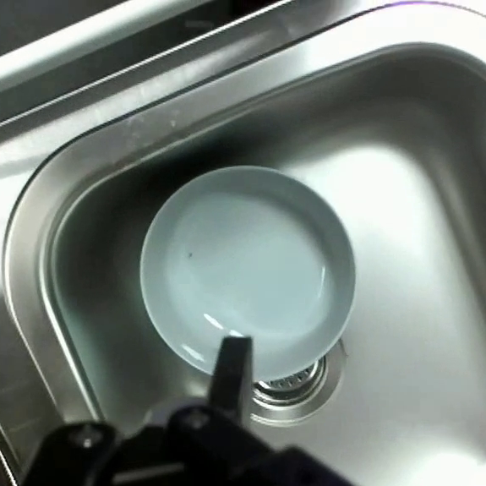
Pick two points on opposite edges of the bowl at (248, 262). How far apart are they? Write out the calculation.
Real span: about 18.0 cm
Edges: (144, 244), (352, 303)
Span in the image = sqrt((352 - 144)^2 + (303 - 244)^2) = 216 px
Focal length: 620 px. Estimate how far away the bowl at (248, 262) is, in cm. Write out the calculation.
Distance from the camera = focal length * real span / span in the image = 620 * 18.0 / 216 = 51.7 cm
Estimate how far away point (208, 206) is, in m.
0.53
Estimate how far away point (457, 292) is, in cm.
56.2
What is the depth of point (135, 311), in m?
0.55
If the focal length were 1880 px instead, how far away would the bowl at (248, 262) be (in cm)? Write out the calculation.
Distance from the camera = focal length * real span / span in the image = 1880 * 18.0 / 216 = 156.7 cm
